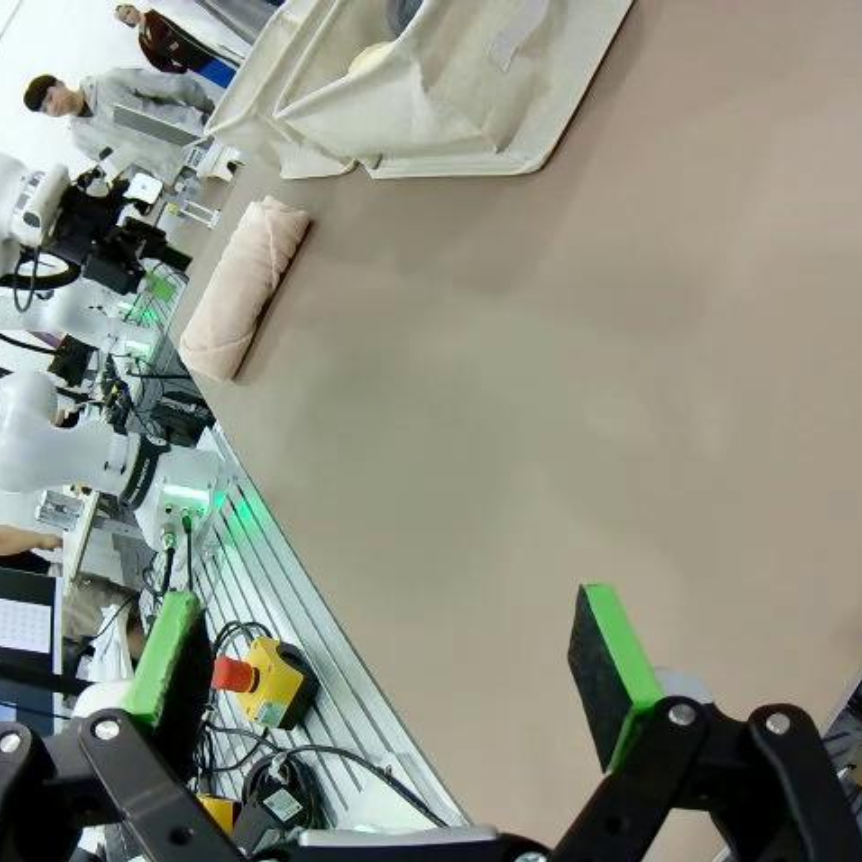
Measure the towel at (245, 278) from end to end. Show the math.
True size ≈ 21.3 cm
Endpoints: (200, 372), (282, 204)
Apparent size = √((282 − 200)² + (372 − 204)²) = 187 px
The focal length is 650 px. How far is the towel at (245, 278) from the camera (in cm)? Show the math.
Depth = focal length × true size ÷ apparent size = 650 × 21.3 ÷ 187 = 74.0 cm
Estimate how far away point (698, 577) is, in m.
0.234
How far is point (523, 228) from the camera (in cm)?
39.8
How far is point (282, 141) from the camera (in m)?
0.678
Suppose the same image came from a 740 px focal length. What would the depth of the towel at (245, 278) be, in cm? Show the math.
Depth = focal length × true size ÷ apparent size = 740 × 21.3 ÷ 187 = 84.3 cm
